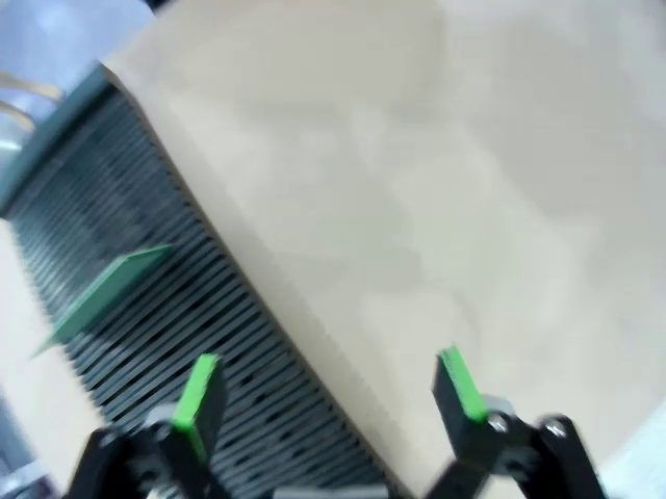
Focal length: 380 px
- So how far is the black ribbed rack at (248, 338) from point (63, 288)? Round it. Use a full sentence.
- The distance from the black ribbed rack at (248, 338) to point (63, 288) is 7 inches.
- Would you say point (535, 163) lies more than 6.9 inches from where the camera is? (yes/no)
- Yes
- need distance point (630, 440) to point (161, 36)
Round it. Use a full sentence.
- Point (161, 36) lies at a distance from point (630, 440) of about 23 inches.
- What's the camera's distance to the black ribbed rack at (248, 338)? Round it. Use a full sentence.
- The camera is separated from the black ribbed rack at (248, 338) by 10 inches.
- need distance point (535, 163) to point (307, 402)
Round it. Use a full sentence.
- As the crow flies, point (535, 163) to point (307, 402) is 10 inches.
